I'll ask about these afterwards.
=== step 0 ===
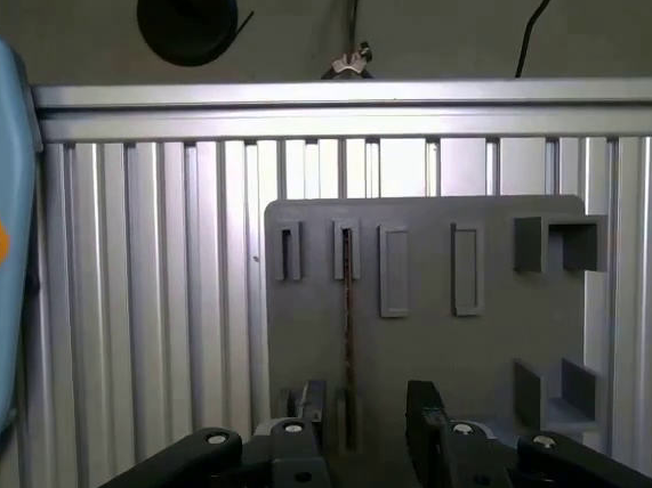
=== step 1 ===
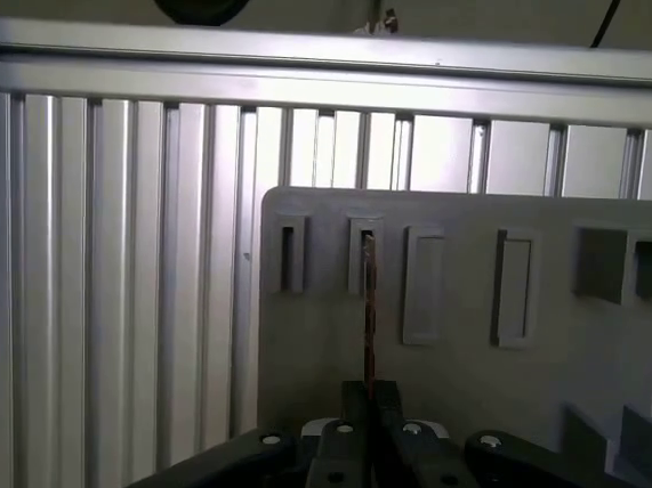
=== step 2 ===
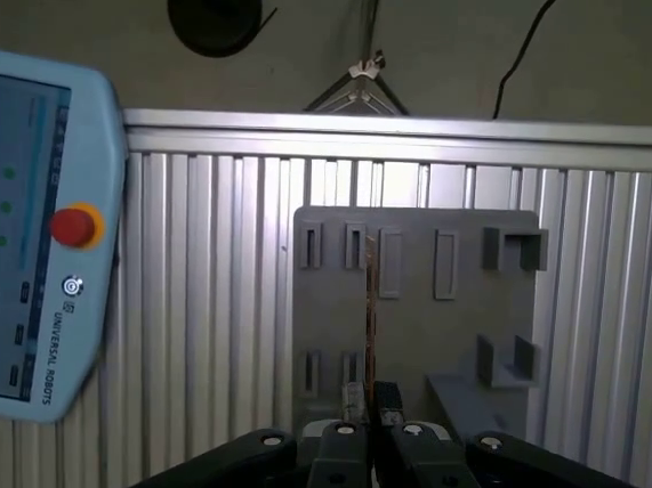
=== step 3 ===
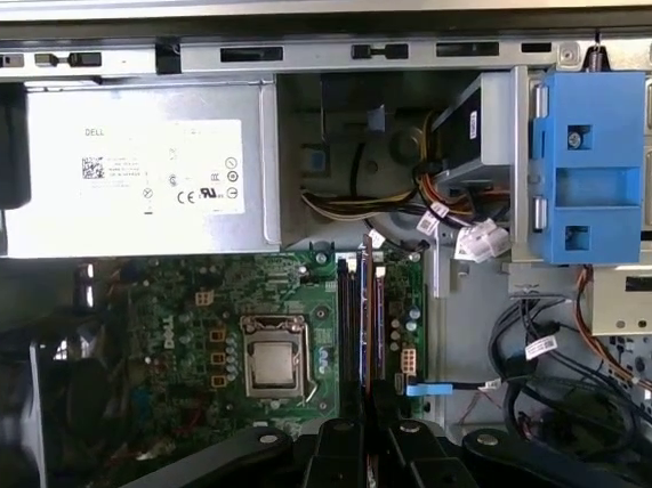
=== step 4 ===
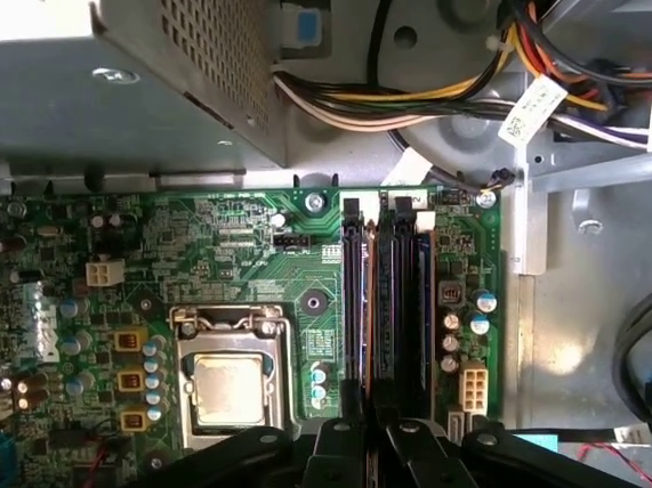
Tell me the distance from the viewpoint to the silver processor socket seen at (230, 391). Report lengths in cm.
19.7 centimetres
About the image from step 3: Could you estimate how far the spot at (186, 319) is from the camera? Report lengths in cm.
35.0 centimetres
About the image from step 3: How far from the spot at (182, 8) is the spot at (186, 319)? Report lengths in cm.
22.9 centimetres
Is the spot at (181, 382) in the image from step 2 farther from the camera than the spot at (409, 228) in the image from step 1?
yes
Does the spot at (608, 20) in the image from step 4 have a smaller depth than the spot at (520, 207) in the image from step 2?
yes
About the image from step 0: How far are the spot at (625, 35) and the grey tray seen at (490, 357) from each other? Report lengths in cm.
115.3 centimetres
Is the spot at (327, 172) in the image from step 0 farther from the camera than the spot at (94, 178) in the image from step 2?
no
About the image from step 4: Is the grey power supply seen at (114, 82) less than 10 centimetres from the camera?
yes
